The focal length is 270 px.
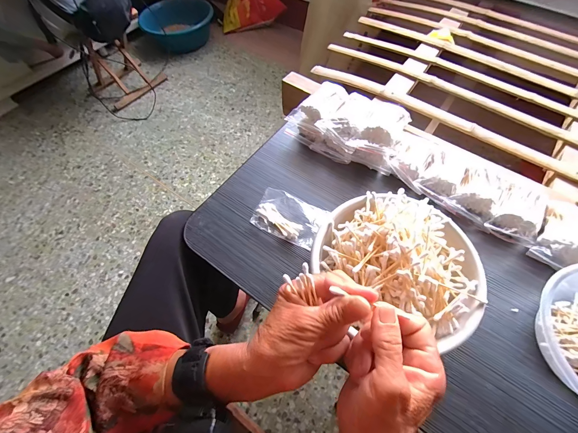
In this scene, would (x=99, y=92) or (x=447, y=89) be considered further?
(x=99, y=92)

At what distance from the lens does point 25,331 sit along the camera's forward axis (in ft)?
2.66

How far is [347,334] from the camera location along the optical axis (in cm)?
25.4

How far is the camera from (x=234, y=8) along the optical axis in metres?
1.55

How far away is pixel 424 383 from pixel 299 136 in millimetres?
398

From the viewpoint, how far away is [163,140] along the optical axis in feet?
3.91

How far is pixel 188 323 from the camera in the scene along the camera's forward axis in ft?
1.27

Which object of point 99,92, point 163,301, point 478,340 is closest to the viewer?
point 478,340

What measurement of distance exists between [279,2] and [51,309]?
1.79m

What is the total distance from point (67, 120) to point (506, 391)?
5.708 feet

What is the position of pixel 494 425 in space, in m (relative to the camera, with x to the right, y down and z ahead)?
(0.221, 0.224, 0.287)

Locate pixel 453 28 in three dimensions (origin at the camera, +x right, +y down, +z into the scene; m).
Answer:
(0.446, -0.509, 0.723)

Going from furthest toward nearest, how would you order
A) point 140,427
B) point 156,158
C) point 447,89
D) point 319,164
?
point 156,158 > point 447,89 > point 319,164 > point 140,427

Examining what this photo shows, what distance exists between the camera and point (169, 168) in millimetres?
1112

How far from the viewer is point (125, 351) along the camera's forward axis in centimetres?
27.6

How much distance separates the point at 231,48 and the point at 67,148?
3.247 ft

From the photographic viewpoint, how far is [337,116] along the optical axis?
0.44 metres

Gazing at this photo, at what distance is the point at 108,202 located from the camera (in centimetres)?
103.8

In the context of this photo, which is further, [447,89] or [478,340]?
[447,89]

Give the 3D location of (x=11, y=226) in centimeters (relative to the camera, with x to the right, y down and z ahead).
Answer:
(-101.4, 3.8, 97.7)

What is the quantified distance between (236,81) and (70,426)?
142.7 centimetres

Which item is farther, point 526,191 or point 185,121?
point 185,121

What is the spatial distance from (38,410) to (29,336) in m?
0.82
